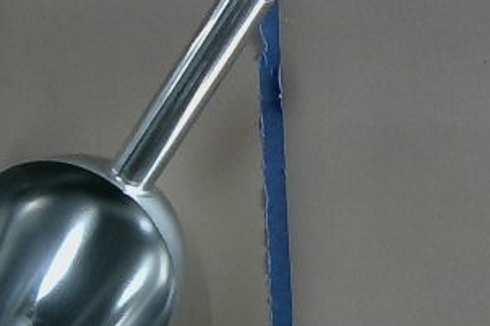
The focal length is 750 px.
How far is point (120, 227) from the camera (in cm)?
30.4
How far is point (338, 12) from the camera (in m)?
0.34
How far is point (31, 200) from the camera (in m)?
0.30
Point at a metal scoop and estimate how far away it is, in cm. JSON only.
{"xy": [55, 307], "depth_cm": 31.3}
